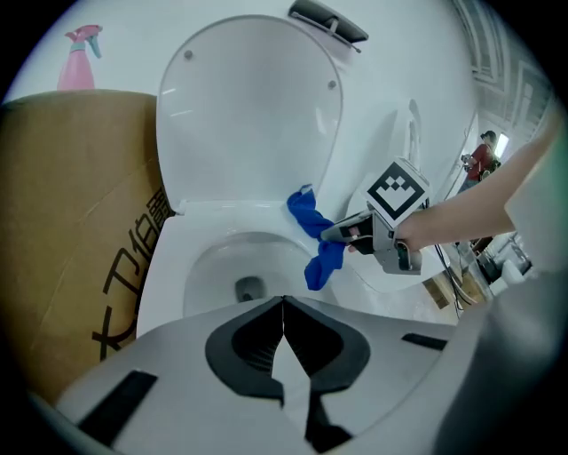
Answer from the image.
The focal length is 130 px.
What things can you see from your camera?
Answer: I can see a toilet with its lid up, a blue cloth, a pink spray bottle, a cardboard box, a hand-held gripper with a square marker, and a person in the background.
Depth of the point at (170, 186) from the viewer?
Answer: 220mm
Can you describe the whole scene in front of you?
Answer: A white toilet stands open beside a large cardboard box with dark Chinese characters on it. Someone's arm reaches in from the right with a marked gripper that holds a blue cloth near the toilet rim. A pink spray bottle sits above the box, and a person in a red top is in the background on the right.
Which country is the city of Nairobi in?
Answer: Kenya
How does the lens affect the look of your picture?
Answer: Fisheye distortion with dark corners
Which of the point at (164, 272) or the point at (295, 266) is the shorter distance from the camera?
Answer: The point at (164, 272)
Need to know if the point at (230, 205) is further from the camera than the raised lid at (248, 115).
Answer: Yep
